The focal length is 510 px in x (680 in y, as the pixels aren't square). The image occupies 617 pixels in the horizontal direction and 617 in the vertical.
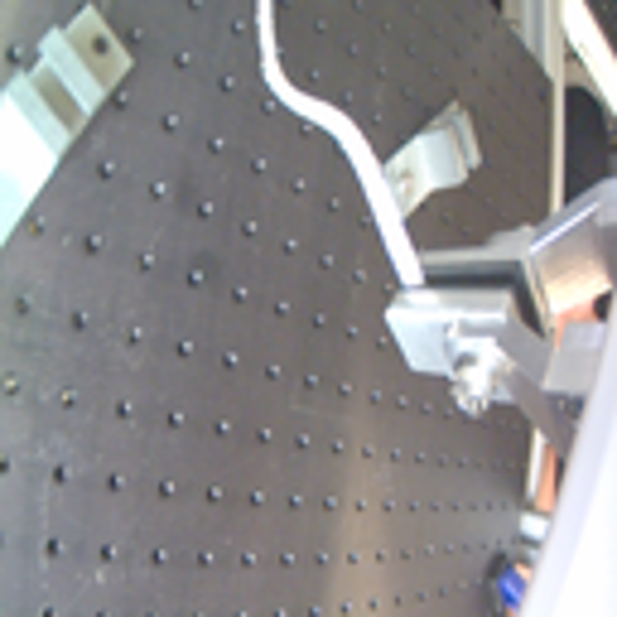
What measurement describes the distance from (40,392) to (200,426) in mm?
75

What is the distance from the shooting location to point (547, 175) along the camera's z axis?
437 millimetres

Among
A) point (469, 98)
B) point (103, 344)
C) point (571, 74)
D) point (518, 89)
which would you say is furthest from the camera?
point (571, 74)

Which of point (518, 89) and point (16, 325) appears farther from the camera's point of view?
point (518, 89)

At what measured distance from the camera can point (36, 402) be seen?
18.8 centimetres

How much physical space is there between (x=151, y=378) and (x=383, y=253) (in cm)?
15.0

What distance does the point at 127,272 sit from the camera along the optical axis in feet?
0.69

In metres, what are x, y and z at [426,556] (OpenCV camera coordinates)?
(0.084, 0.128, 0.336)

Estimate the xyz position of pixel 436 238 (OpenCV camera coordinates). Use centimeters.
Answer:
(8.7, -3.7, 33.4)

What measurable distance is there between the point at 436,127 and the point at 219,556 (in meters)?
0.23

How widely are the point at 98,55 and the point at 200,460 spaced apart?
5.70 inches

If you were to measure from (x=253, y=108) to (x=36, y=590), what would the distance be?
0.20m

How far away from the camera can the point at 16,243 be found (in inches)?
7.20

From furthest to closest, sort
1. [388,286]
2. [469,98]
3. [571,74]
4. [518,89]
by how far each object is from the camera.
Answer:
[571,74] → [518,89] → [469,98] → [388,286]

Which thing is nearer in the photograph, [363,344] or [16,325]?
[16,325]

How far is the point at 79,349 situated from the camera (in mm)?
200

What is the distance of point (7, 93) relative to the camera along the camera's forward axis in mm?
159

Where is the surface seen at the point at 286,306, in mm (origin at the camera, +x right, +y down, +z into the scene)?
(-10, -3, 263)

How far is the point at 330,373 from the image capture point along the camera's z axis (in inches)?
11.01

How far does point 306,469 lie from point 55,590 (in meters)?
0.14

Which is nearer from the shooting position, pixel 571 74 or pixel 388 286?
pixel 388 286

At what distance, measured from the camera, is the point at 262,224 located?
25.3 cm

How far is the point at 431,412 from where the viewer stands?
1.093 ft
